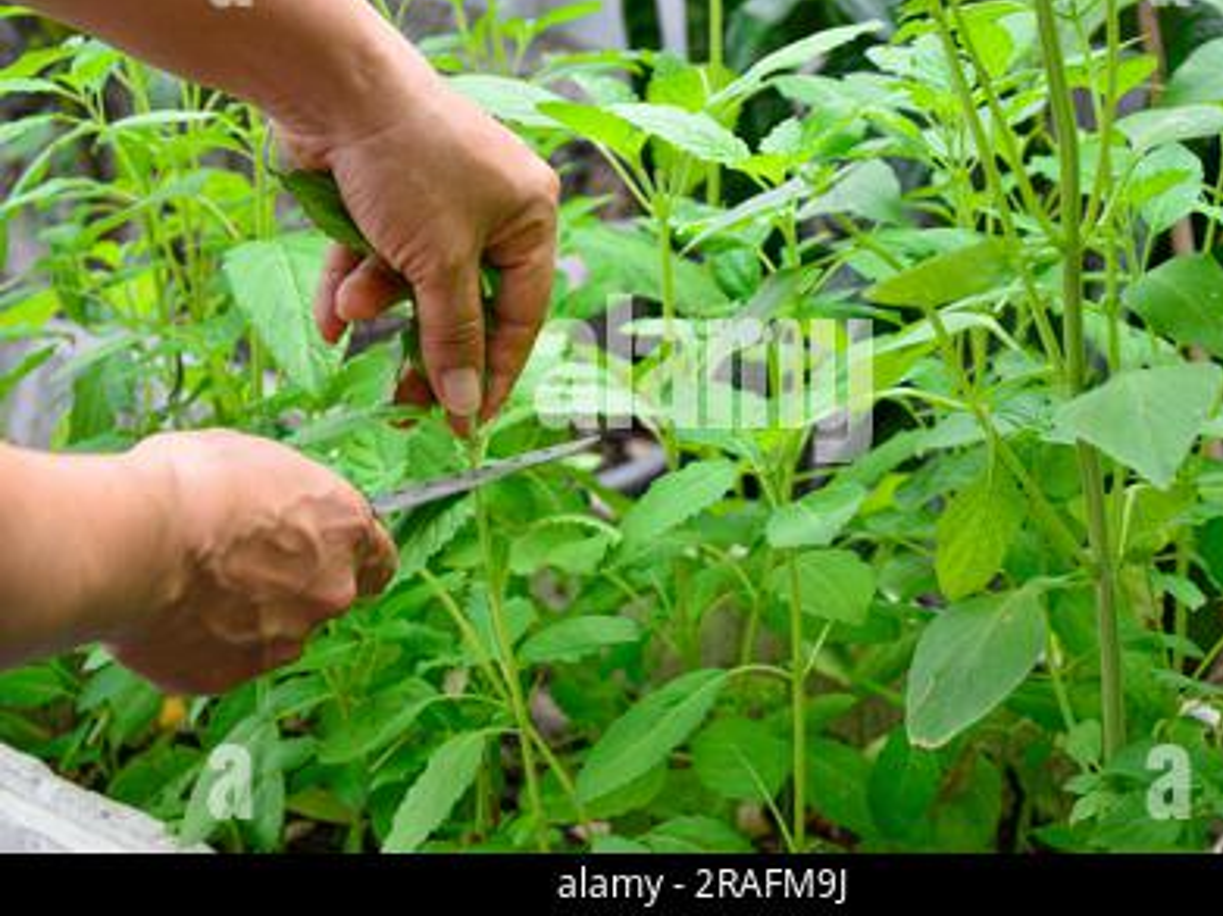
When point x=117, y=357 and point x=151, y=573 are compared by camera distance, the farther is point x=117, y=357.
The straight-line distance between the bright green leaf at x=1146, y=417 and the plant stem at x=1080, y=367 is 0.13 m.
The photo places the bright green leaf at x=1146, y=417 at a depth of 1.27 m.
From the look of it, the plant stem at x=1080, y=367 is 1.39 m from the camera.
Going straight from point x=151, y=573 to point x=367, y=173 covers 0.29 m.
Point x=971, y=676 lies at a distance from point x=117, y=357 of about 0.68 m.
